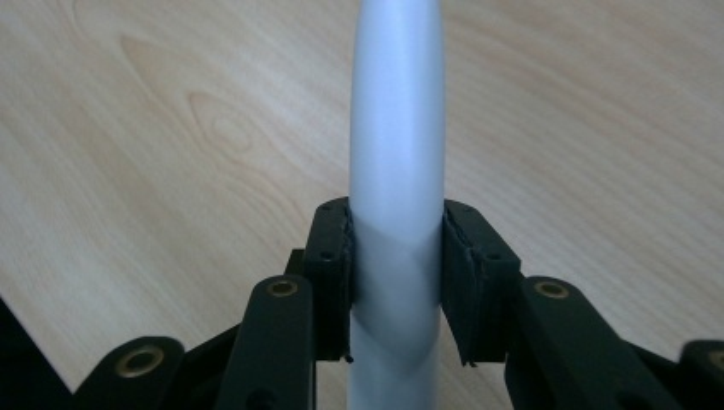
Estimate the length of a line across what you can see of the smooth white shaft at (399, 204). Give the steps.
True span ≈ 2.3 cm
Opposite edges: (350, 204), (442, 205)
Apparent span = sqrt((442 - 350)^2 + (205 - 204)^2) = 92 px
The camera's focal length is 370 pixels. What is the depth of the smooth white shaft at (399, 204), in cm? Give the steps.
Distance from the camera = focal length * true span / apparent span = 370 * 2.3 / 92 = 9.2 cm
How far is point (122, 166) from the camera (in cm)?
18.2
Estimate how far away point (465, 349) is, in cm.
7.8
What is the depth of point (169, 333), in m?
0.161
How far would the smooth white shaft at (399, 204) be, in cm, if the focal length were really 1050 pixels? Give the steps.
Distance from the camera = focal length * true span / apparent span = 1050 * 2.3 / 92 = 26.2 cm
